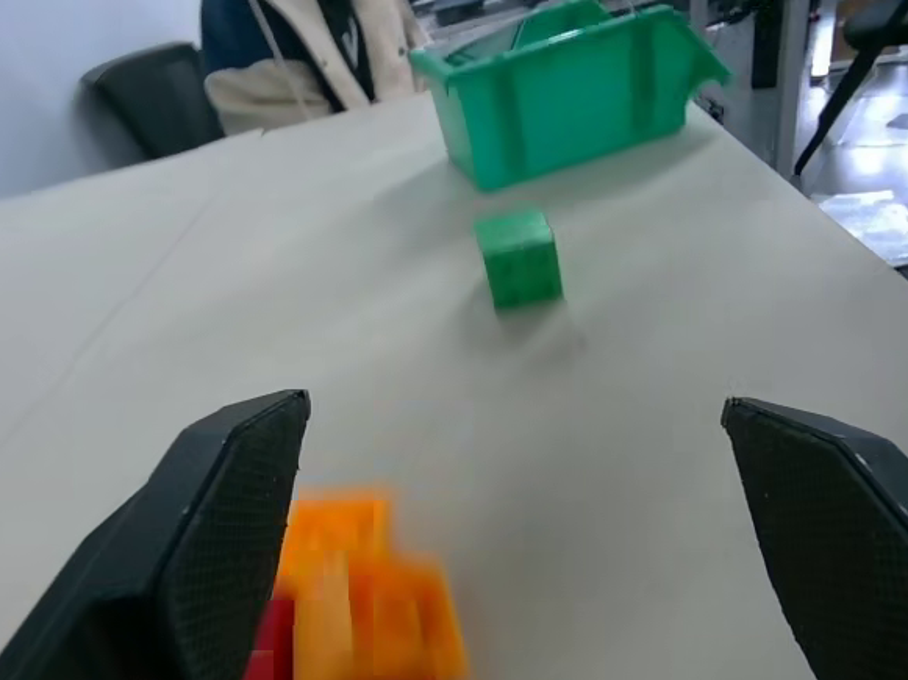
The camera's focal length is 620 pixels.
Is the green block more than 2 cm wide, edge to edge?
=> yes
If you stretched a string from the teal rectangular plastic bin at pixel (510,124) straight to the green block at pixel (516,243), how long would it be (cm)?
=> 13.8
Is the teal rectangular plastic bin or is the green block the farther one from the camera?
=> teal rectangular plastic bin
